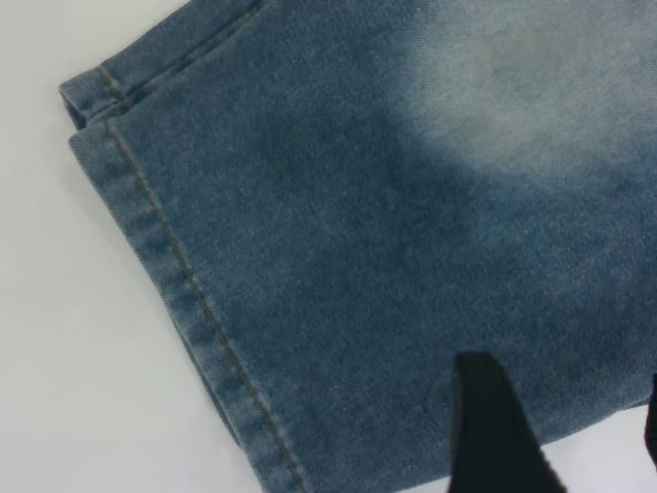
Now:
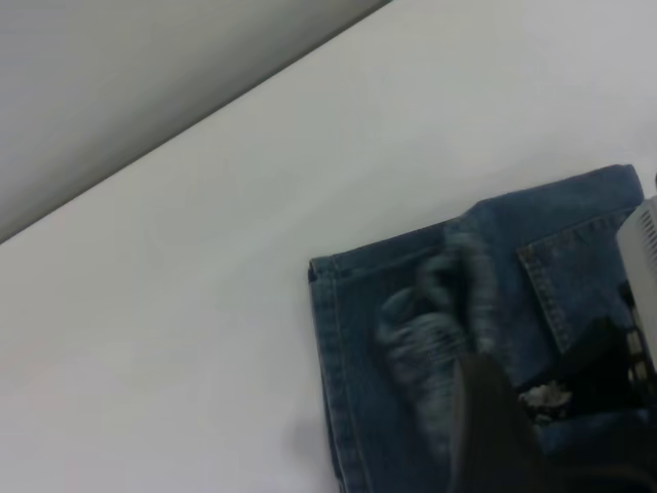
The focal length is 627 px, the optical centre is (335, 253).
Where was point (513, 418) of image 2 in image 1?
on the gripper
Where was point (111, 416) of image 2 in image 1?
out of view
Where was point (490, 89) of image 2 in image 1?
out of view
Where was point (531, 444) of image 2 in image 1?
on the gripper
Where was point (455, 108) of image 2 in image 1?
out of view
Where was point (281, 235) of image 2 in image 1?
out of view
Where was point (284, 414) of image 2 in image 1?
[70, 312]
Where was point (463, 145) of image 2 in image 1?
out of view
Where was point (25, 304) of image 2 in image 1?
out of view
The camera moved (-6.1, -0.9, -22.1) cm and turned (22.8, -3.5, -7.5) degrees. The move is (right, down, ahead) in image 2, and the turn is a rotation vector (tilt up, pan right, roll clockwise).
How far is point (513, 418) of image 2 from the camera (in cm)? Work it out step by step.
Same point in image 1: it moves with the camera, so can't triangulate
Depth by eye: about 9.8 cm
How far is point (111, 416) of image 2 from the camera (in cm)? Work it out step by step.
Same point in image 1: out of view, so can't triangulate
Depth by eye: about 45.9 cm
